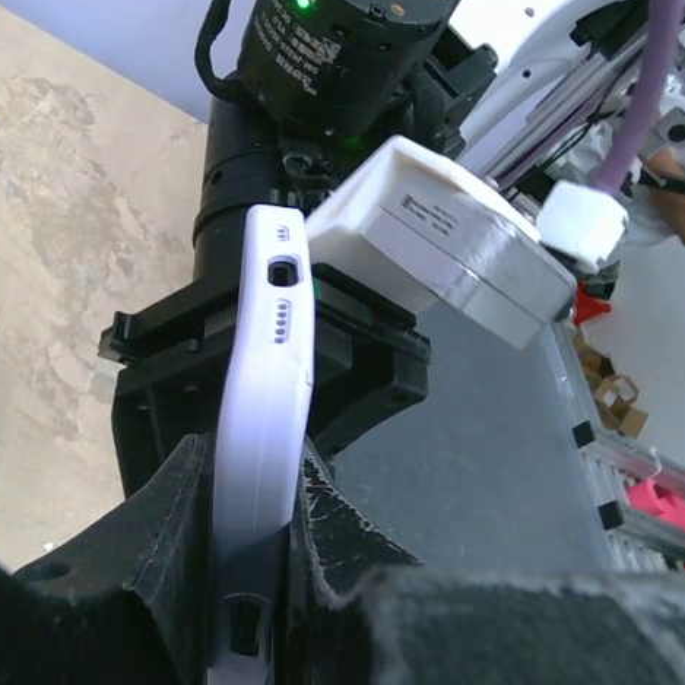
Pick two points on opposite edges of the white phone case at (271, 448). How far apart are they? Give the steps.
Physical span ≈ 1.3 cm
Opposite edges: (215, 441), (302, 452)
Span in the image = √((302 − 215)² + (452 − 441)²) = 88 px
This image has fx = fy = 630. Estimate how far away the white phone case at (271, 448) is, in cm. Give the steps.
Depth = focal length × physical span ÷ span in the image = 630 × 1.3 ÷ 88 = 9.3 cm
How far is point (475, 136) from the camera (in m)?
0.469
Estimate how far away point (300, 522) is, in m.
0.090
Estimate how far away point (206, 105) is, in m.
0.750
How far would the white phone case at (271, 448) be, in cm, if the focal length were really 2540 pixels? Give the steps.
Depth = focal length × physical span ÷ span in the image = 2540 × 1.3 ÷ 88 = 37.5 cm
